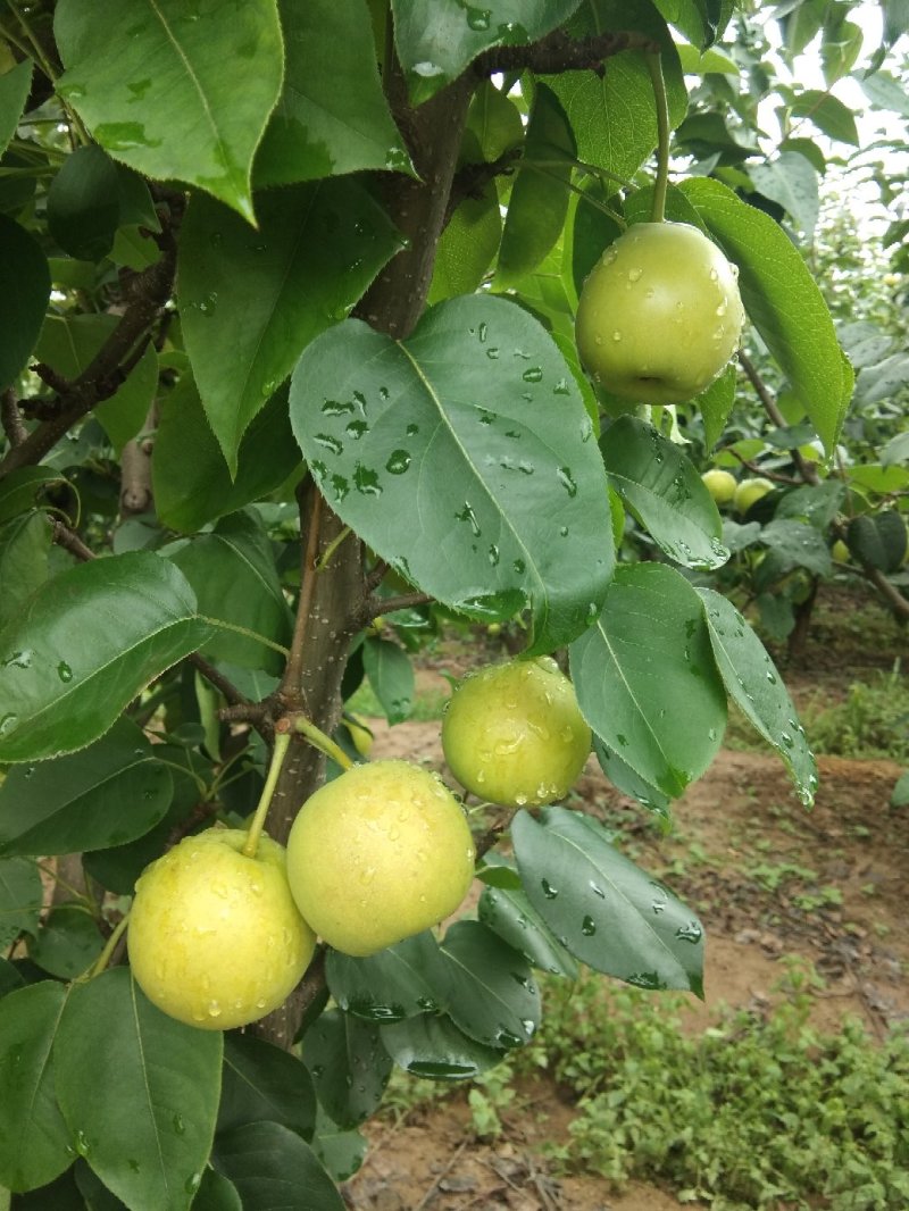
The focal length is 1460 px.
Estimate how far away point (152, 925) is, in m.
0.495
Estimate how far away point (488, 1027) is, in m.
0.730
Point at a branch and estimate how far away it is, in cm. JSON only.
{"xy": [561, 53], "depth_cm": 53.6}
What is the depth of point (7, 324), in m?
0.560
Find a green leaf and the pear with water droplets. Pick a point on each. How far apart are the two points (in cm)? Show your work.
Green leaf: pixel (464, 460), depth ≈ 45.1 cm
Pear with water droplets: pixel (217, 930), depth ≈ 48.5 cm
Difference in the image plane ≈ 17.3 cm
Depth difference = 48.5 - 45.1 = 3.4 cm
Total distance = √(difference in the image plane² + depth difference²) = √(17.3² + 3.4²) = 17.6 cm
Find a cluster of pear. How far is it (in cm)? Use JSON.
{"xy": [350, 857], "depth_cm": 48.4}
